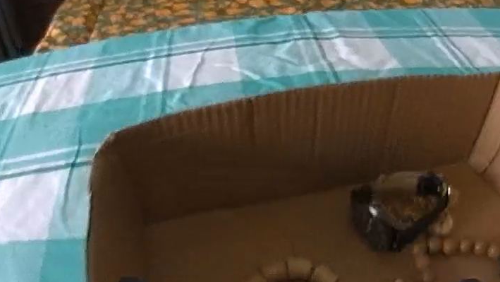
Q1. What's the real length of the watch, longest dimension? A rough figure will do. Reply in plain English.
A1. Roughly 74 mm at its longest.

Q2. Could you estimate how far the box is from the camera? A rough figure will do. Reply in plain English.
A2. Around 264 mm.

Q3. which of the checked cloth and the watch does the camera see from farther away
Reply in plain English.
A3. The checked cloth is the farther one.

